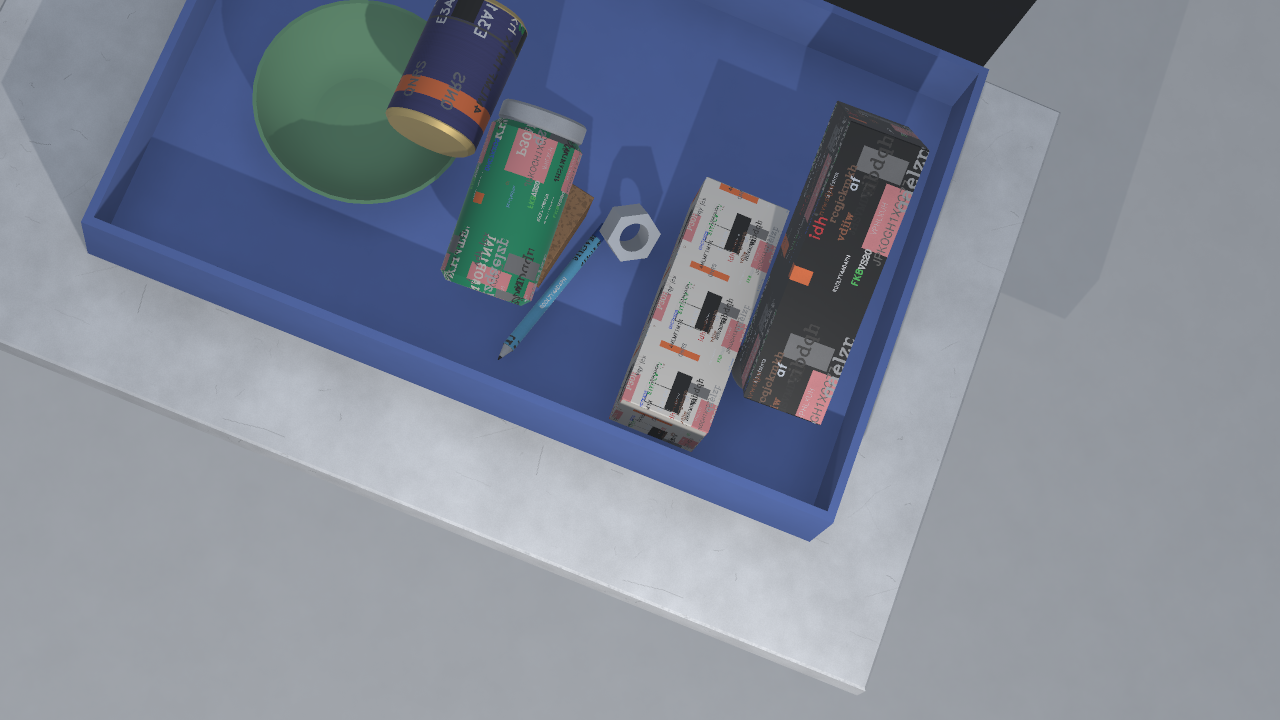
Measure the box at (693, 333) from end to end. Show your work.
Physical size ≈ 20.2 cm
Endpoints: (654, 436), (747, 193)
Size in pixels = √((747 − 654)² + (436 − 193)²) = 260 px
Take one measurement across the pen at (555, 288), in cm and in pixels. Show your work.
Physical size ≈ 13.1 cm
Endpoints: (498, 359), (600, 233)
Size in pixels = √((600 − 498)² + (359 − 233)²) = 162 px
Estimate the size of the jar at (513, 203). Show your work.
Physical size ≈ 14.3 cm
Endpoints: (483, 292), (546, 109)
Size in pixels = √((546 − 483)² + (292 − 109)²) = 194 px
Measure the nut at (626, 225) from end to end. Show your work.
Physical size ≈ 4.9 cm
Endpoints: (614, 207), (646, 257)
Size in pixels = √((646 − 614)² + (257 − 207)²) = 59 px
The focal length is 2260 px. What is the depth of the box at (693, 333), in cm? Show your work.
Depth = focal length × physical size / size in pixels = 2260 × 20.2 / 260 = 175.6 cm
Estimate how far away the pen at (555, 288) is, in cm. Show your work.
Depth = focal length × physical size / size in pixels = 2260 × 13.1 / 162 = 182.8 cm
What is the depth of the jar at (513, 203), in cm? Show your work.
Depth = focal length × physical size / size in pixels = 2260 × 14.3 / 194 = 166.6 cm
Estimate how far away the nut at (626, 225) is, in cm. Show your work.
Depth = focal length × physical size / size in pixels = 2260 × 4.9 / 59 = 187.7 cm
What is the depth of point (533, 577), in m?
2.643
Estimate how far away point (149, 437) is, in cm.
261.1
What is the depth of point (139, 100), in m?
1.694
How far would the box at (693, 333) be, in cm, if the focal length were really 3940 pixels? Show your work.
Depth = focal length × physical size / size in pixels = 3940 × 20.2 / 260 = 306.1 cm
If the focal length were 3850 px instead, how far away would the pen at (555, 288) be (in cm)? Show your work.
Depth = focal length × physical size / size in pixels = 3850 × 13.1 / 162 = 311.3 cm
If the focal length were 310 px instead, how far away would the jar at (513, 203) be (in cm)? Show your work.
Depth = focal length × physical size / size in pixels = 310 × 14.3 / 194 = 22.9 cm
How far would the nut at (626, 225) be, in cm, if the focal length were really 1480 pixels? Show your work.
Depth = focal length × physical size / size in pixels = 1480 × 4.9 / 59 = 122.9 cm
